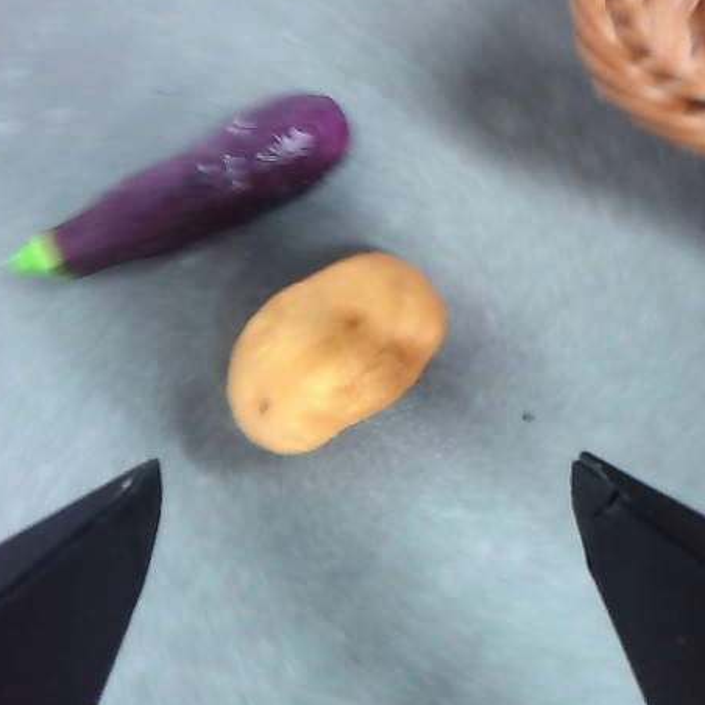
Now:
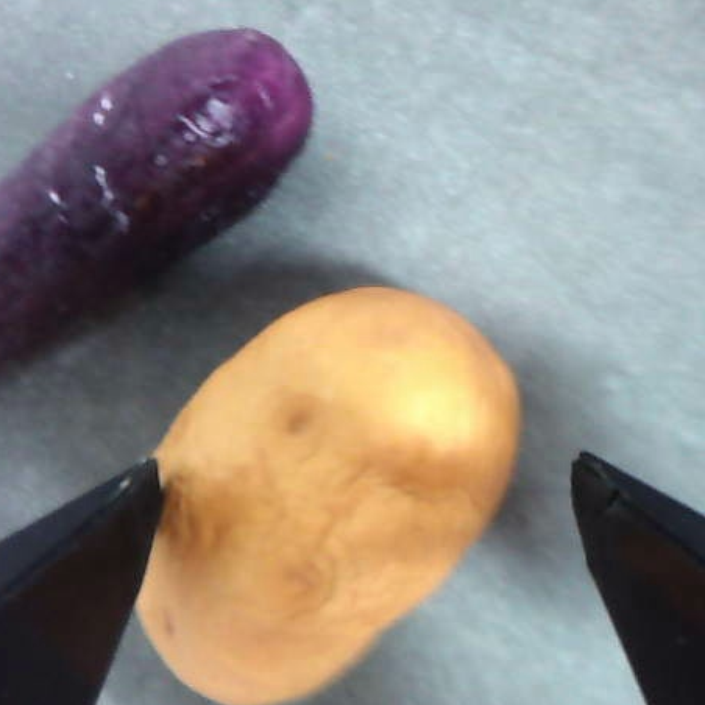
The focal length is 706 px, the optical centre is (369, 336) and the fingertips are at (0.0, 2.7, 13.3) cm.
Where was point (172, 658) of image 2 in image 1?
[253, 425]
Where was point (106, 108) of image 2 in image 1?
[236, 124]
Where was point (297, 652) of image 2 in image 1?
[328, 426]
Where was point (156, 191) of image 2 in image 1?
[258, 173]
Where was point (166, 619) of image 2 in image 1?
[262, 405]
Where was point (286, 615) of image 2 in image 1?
[334, 408]
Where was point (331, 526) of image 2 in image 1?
[365, 371]
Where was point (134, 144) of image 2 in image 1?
[251, 146]
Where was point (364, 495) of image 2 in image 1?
[383, 359]
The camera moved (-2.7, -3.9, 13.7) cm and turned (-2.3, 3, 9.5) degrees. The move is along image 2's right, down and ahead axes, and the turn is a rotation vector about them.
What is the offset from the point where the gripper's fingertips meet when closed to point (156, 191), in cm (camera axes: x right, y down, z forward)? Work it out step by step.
Same point in image 1: (258, 173)
Lens distortion: small
Without the rotation = (258, 173) rotated by (2.3, -3, -9.5) degrees = (190, 165)
Disparity in x = 190 − 156 = 34 px
Pixels from centre = 190 − 369 = -179 px
Depth = (focal length × move right − pixels from centre × move ahead) / disparity = (706 × (-2.7) − (-179) × 13.7) / 34 = (-1906.2 − (-2452.3)) / 34 = 546.1 / 34 = 16.1 cm
Right of the camera = (x − centre x) × depth / focal length = (156 − 369) × 16.1 / 706 = -4.9 cm
Down from the camera = (y − centre y) × depth / focal length = (191 − 336) × 16.1 / 706 = -3.3 cm
From the fingertips = (right, down, depth) − fingertips = (-4.9, -3.3, 16.1) − (0.0, 2.7, 13.3) = (-4.9, -6.0, 2.8) cm
Would closing now pinch that exact spot? no
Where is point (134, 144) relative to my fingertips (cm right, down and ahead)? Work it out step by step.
Same point in image 1: (251, 146)
Lens distortion: small
Without the rotation = (251, 146) rotated by (2.3, -3, -9.5) degrees = (178, 139)
Disparity in x = 178 − 134 = 44 px
Pixels from centre = 178 − 369 = -191 px
Depth = (focal length × move right − pixels from centre × move ahead) / disparity = (706 × (-2.7) − (-191) × 13.7) / 44 = (-1906.2 − (-2616.7)) / 44 = 710.5 / 44 = 16.1 cm
Right of the camera = (x − centre x) × depth / focal length = (134 − 369) × 16.1 / 706 = -5.4 cm
Down from the camera = (y − centre y) × depth / focal length = (144 − 336) × 16.1 / 706 = -4.4 cm
From the fingertips = (right, down, depth) − fingertips = (-5.4, -4.4, 16.1) − (0.0, 2.7, 13.3) = (-5.4, -7.1, 2.8) cm
Would closing now pinch that exact spot? no
